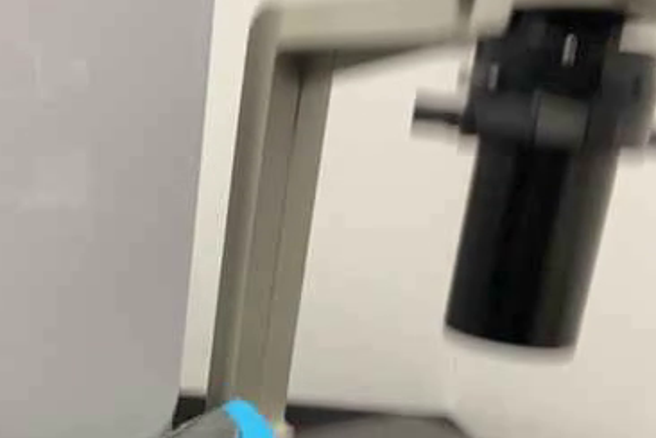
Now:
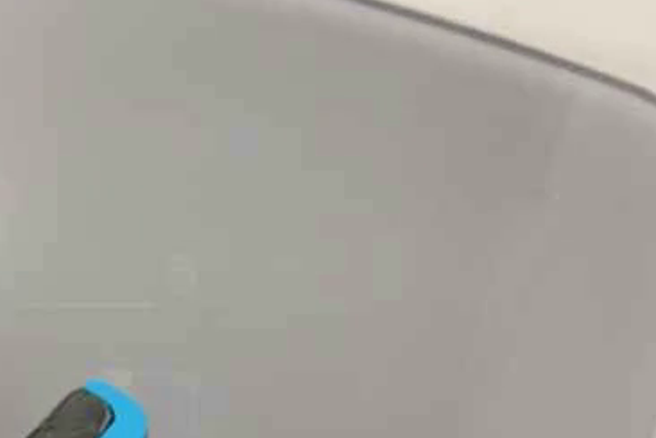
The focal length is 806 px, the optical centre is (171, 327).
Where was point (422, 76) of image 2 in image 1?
out of view
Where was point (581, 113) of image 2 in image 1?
out of view
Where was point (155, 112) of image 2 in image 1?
out of view
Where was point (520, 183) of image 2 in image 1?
out of view
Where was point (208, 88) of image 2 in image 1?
out of view
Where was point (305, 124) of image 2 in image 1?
out of view
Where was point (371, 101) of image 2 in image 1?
out of view
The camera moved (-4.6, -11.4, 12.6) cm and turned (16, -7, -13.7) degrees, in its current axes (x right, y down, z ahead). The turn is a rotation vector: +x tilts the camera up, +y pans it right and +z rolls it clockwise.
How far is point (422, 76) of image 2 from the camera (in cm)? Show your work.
Match in image 1: out of view, so can't triangulate
Depth by eye ~ 24.4 cm
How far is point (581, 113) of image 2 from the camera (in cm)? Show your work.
Match in image 1: out of view, so can't triangulate
Depth by eye ~ 23.9 cm
